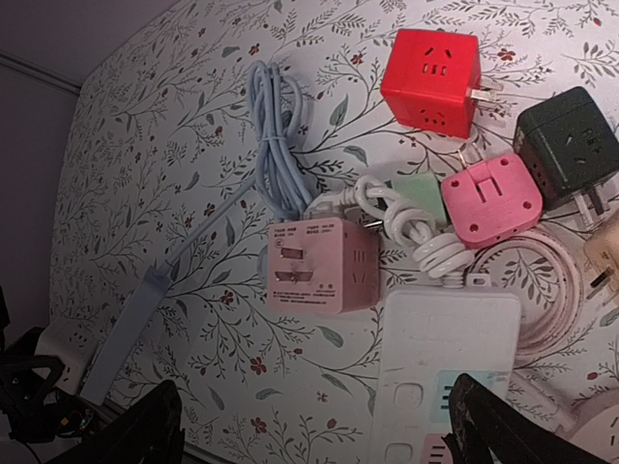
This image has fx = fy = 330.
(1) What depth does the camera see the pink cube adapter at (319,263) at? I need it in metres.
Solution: 0.206 m
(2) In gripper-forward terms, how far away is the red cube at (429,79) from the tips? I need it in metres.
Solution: 0.149 m
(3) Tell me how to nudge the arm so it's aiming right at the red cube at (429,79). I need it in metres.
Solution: 0.076 m right, then 0.096 m up
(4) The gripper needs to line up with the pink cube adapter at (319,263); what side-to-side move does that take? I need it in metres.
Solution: 0.005 m right
